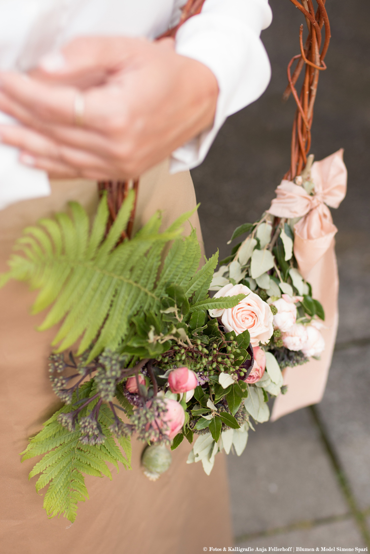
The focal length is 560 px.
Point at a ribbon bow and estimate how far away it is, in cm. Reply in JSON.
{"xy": [313, 209], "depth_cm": 48.8}
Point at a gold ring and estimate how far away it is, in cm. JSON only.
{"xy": [79, 110], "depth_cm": 30.0}
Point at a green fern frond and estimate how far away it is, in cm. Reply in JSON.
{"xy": [73, 460], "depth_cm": 42.7}
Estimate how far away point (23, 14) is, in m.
0.31
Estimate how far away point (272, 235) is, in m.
0.52
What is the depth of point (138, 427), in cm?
37.1
